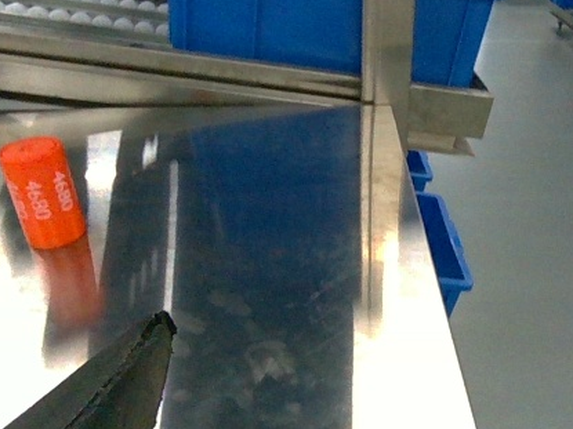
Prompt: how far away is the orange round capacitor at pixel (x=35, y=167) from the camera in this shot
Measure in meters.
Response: The orange round capacitor at pixel (x=35, y=167) sits about 0.420 m away.

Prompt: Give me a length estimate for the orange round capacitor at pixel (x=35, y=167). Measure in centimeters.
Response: I'd guess 9.1 cm.

